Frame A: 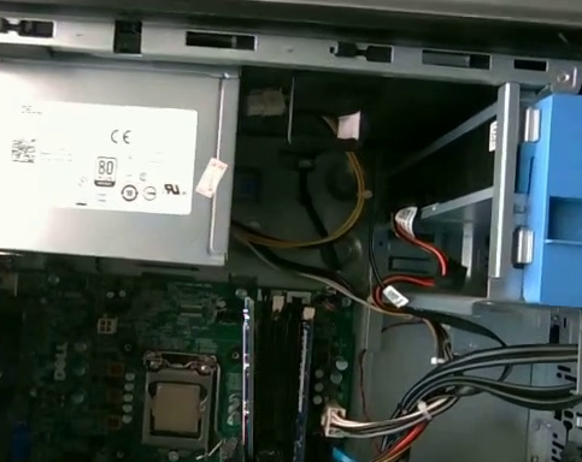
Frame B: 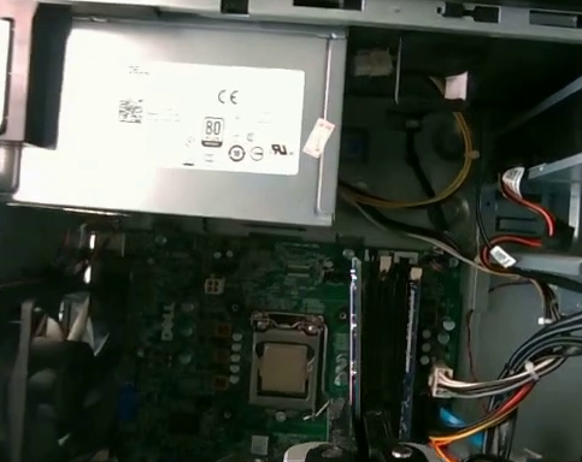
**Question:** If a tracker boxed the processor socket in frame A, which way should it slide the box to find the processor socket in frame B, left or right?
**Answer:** right

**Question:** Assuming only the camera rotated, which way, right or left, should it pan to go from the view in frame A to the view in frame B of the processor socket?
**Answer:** left

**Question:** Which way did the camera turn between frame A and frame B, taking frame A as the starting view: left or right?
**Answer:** left

